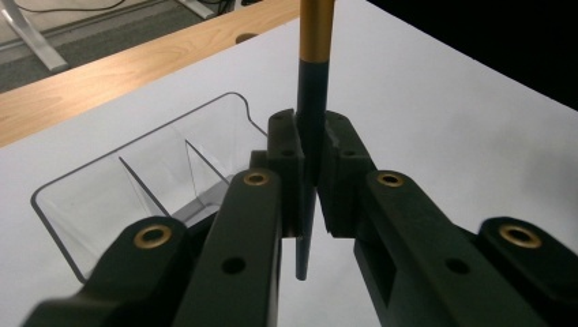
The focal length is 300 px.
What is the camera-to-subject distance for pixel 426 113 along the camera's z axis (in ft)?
1.25

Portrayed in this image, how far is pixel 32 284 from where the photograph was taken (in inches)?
8.09

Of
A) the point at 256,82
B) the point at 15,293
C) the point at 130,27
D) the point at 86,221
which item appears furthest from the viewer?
the point at 130,27

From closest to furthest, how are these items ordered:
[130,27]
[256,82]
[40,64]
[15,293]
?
1. [15,293]
2. [256,82]
3. [40,64]
4. [130,27]

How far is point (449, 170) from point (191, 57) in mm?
359

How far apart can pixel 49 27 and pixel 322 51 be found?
70.83 inches

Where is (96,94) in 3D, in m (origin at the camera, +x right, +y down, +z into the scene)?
(-0.226, -0.081, 0.343)

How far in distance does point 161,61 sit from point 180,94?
94 mm

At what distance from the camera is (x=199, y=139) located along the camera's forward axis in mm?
212

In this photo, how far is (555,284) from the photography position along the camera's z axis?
0.171 ft

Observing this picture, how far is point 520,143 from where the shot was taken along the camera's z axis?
0.38 metres

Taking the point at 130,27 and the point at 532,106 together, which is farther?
the point at 130,27

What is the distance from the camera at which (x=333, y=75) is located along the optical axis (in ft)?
1.31

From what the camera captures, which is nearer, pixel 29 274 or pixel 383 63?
pixel 29 274

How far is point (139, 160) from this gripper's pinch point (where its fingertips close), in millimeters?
120

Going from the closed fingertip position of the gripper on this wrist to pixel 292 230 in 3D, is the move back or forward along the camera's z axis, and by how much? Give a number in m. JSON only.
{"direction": "back", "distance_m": 0.018}

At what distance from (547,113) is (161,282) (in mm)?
551

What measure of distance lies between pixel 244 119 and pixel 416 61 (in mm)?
353

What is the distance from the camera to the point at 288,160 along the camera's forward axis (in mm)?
85

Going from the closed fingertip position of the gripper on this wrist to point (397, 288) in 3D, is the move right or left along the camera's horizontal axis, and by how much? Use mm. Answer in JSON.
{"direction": "right", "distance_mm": 19}

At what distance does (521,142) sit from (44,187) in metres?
0.48

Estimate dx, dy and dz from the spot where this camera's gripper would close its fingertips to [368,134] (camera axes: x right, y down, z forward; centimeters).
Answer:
(8.8, -3.0, 23.6)

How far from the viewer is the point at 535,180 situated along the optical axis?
1.118 ft

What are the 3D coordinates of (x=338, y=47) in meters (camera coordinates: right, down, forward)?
(0.074, -0.175, 0.442)

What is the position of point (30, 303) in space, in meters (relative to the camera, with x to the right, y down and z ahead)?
(-0.175, 0.094, 0.199)

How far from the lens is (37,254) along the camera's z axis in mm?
217

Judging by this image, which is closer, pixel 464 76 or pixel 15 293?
pixel 15 293
